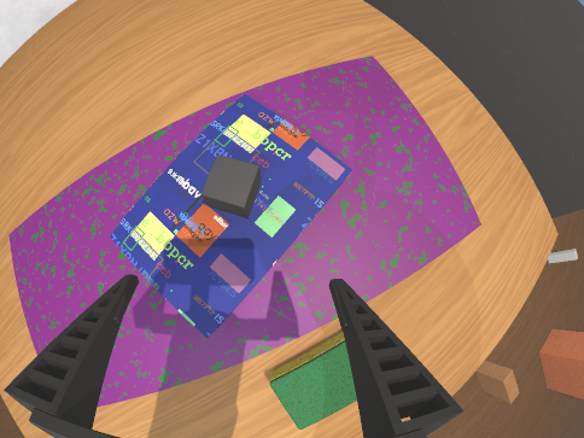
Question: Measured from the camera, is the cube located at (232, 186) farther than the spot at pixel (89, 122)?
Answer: Nope.

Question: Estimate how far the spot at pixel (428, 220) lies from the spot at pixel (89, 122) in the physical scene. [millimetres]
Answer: About 456 millimetres.

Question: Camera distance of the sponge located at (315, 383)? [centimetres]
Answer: About 19.8 centimetres.

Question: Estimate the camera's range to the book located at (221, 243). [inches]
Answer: About 8.7 inches.

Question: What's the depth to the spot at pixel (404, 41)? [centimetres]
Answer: About 34.6 centimetres.

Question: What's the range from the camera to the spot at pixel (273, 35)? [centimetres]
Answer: About 32.2 centimetres.

